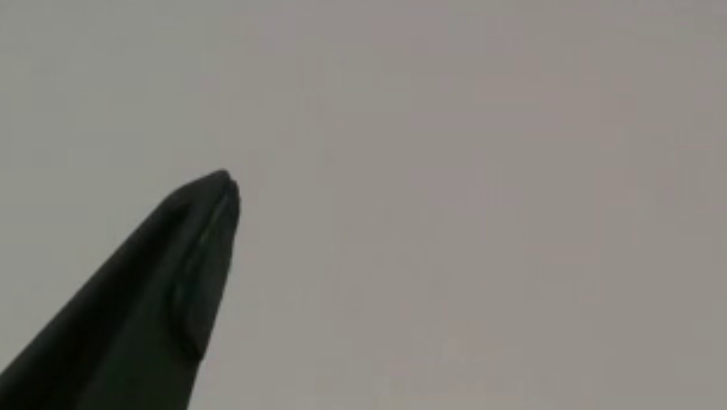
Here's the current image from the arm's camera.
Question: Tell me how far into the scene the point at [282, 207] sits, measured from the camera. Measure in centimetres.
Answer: 39.3 cm

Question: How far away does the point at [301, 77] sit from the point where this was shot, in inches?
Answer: 18.8 in

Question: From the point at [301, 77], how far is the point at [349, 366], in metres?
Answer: 0.213 m

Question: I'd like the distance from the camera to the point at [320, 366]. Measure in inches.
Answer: 12.8 in

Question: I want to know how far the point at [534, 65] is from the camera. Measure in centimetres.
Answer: 45.9 cm

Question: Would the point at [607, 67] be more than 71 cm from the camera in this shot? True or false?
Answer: false

